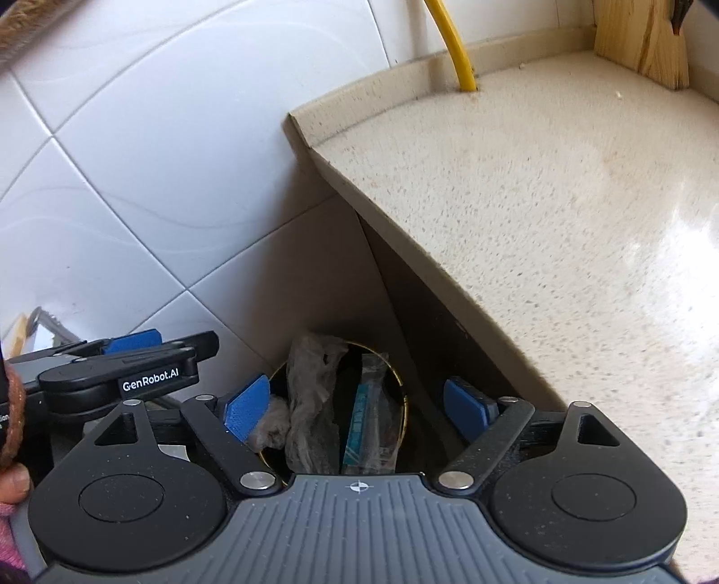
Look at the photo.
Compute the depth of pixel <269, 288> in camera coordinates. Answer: 405 millimeters
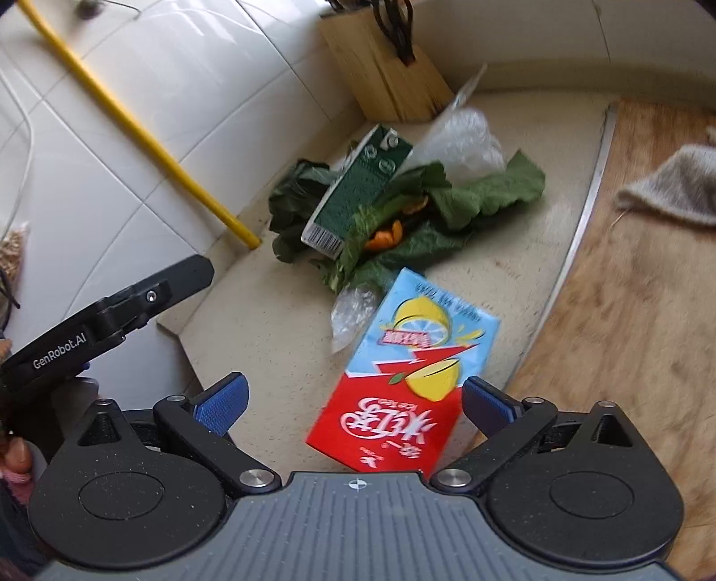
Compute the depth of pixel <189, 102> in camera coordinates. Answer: 380 millimeters
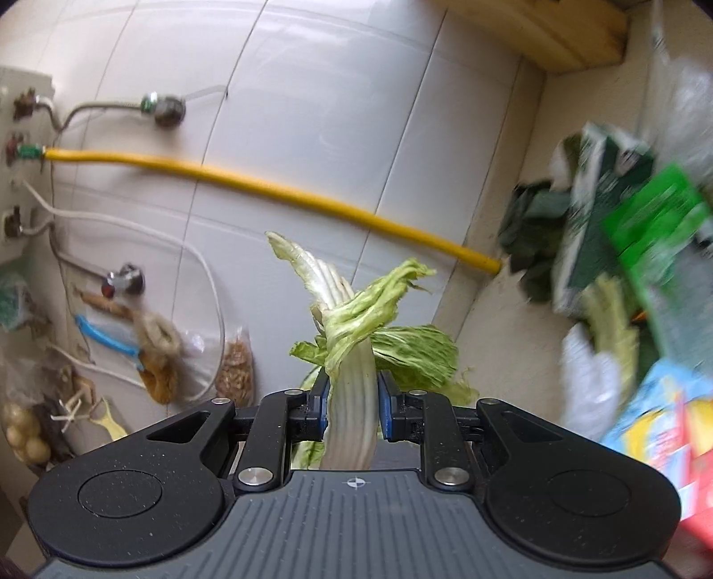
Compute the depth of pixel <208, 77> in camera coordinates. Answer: 348 millimeters
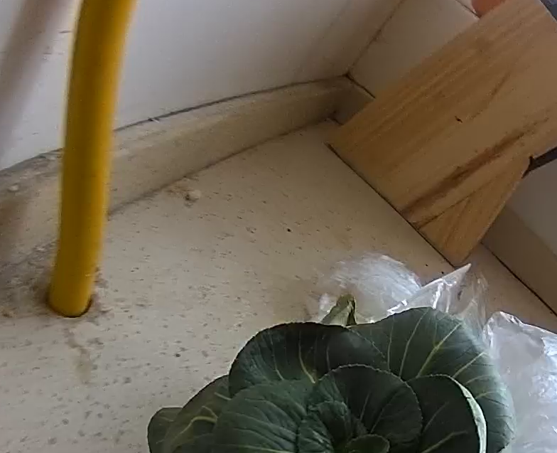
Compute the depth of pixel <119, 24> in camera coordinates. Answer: 156 millimeters
